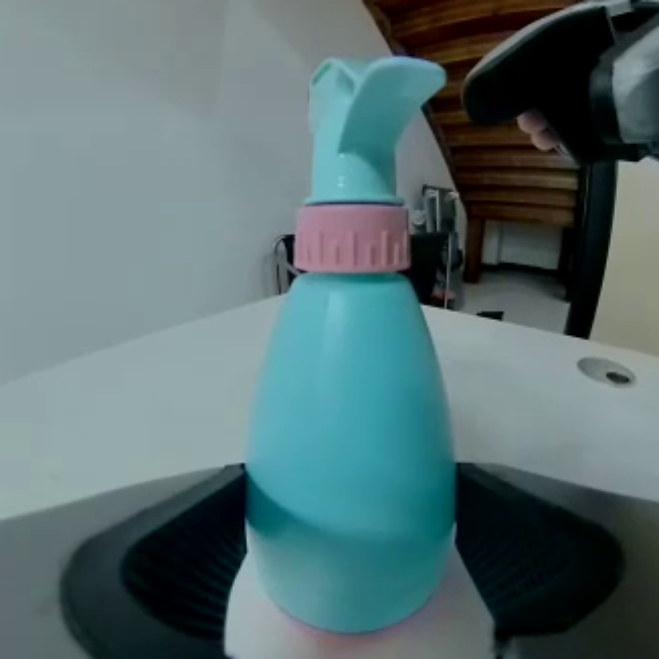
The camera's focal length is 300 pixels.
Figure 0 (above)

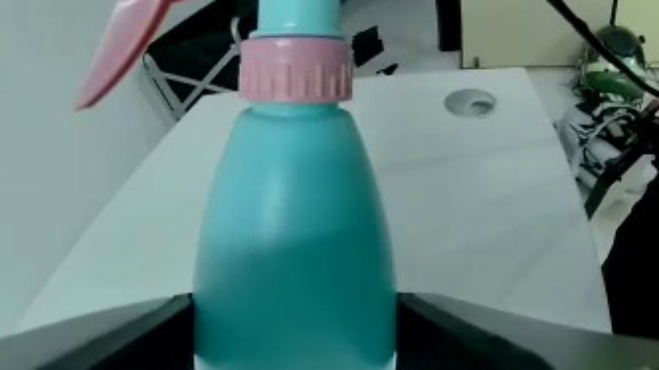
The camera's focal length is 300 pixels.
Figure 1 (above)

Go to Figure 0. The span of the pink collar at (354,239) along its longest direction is 3 cm.
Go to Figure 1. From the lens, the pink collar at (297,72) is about 6 cm away.
